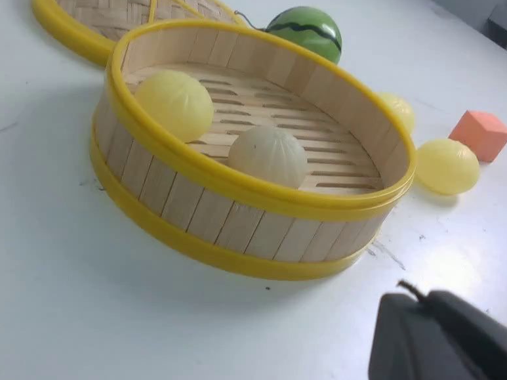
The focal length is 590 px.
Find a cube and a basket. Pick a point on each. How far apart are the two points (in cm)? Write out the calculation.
Cube: at (481, 134), depth ≈ 56.9 cm
Basket: at (222, 175), depth ≈ 32.6 cm
Gap in the image plane ≈ 26.6 cm
Depth gap = 56.9 − 32.6 = 24.3 cm
Distance = √(gap in the image plane² + depth gap²) = √(26.6² + 24.3²) = 36.0 cm
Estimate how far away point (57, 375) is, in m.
0.272
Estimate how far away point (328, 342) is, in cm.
34.2
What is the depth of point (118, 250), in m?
0.348
